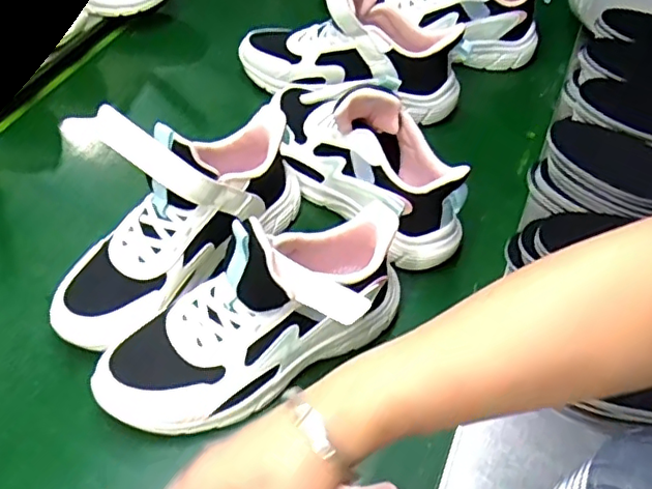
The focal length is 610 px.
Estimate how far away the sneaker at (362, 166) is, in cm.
57.5
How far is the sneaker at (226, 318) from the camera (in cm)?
45.7
